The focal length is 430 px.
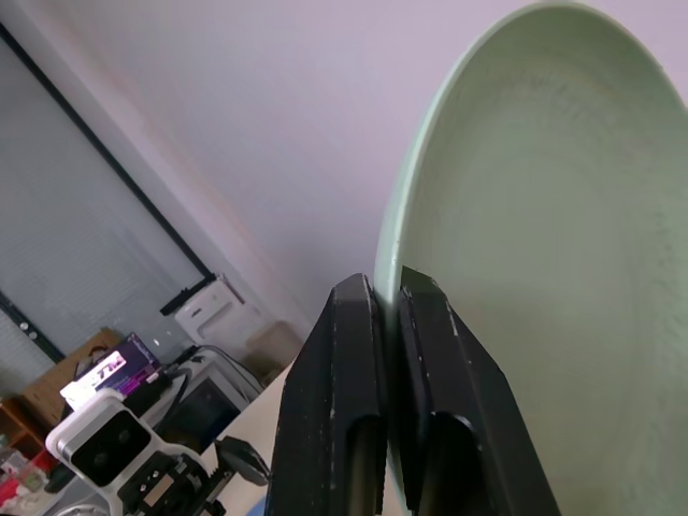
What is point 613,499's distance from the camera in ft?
0.471

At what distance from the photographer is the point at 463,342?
0.069m

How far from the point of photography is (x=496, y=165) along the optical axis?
13.2 cm

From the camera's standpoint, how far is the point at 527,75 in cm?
13.0

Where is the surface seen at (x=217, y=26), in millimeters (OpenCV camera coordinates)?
(-266, -508, 913)

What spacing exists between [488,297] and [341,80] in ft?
2.505

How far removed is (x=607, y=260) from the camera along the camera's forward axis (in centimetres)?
16.3

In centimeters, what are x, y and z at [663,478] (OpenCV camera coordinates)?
(11.6, 7.9, 15.0)

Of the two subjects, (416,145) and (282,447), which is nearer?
(282,447)

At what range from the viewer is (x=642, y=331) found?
16.7cm

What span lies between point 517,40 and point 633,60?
0.058m

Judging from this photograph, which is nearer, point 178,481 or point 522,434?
point 522,434

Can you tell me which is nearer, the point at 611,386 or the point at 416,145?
the point at 416,145

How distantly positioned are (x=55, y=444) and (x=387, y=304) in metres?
0.259

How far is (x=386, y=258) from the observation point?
8.2 centimetres

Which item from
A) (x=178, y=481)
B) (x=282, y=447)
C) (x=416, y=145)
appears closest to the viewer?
(x=282, y=447)

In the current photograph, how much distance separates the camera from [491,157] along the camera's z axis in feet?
0.430

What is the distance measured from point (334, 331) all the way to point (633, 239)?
15.7 cm

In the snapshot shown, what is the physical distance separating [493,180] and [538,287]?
0.040 meters

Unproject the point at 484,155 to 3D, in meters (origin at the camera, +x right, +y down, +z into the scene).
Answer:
(0.044, -0.032, 0.129)

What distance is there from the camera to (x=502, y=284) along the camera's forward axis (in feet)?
0.433

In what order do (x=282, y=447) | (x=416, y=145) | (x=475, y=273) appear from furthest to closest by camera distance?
(x=475, y=273) > (x=416, y=145) > (x=282, y=447)

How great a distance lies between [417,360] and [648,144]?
16.0 centimetres
